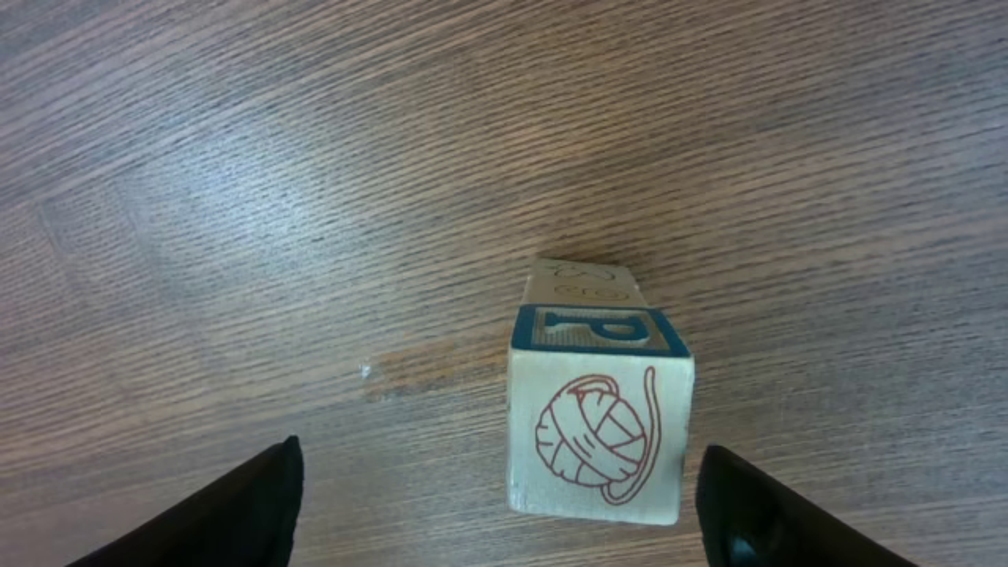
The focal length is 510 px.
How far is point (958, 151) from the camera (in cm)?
14.6
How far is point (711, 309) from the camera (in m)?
0.165
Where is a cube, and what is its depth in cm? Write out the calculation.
Pixel: (600, 361)
Edge pixels: (509, 382), (691, 402)
Size in the image = √((691 − 509)² + (402 − 382)²) = 183 px
True size ≈ 2.9 cm
Depth = focal length × true size / size in the image = 510 × 2.9 / 183 = 8.1 cm
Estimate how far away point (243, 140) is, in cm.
17.4
